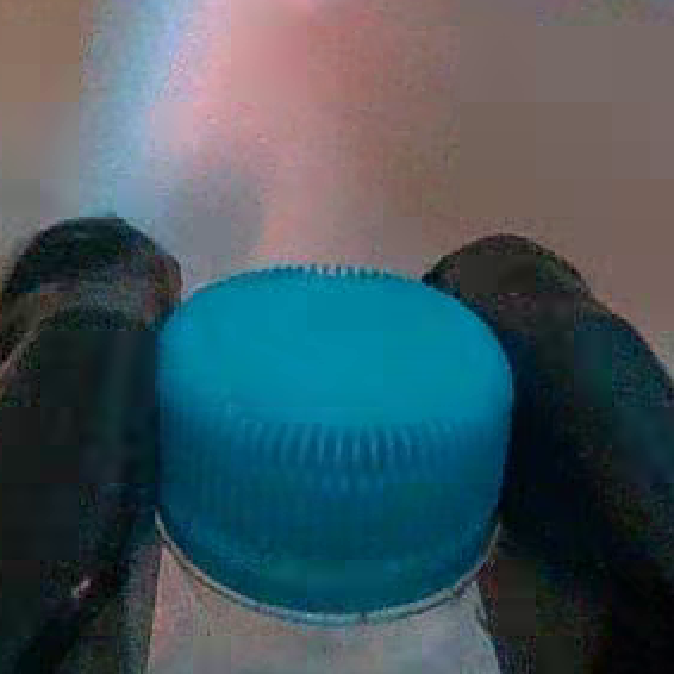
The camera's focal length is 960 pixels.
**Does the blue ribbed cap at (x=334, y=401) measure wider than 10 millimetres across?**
yes

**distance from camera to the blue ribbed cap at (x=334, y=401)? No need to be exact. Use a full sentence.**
The distance between the lens and the blue ribbed cap at (x=334, y=401) is 3 inches.

